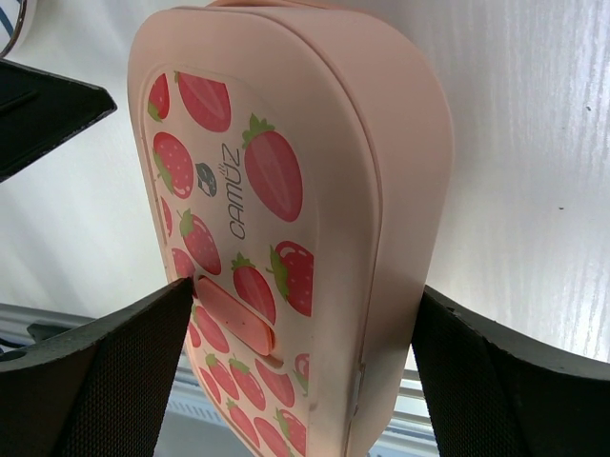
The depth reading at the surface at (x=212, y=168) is 11 centimetres.
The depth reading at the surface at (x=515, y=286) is 20 centimetres.
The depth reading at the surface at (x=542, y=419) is 6 centimetres.
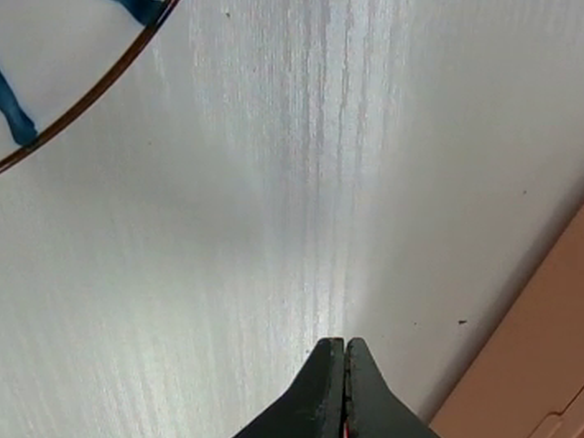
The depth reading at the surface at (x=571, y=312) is 18 centimetres.
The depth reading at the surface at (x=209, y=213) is 16 centimetres.
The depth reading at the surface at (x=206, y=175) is 15 centimetres.
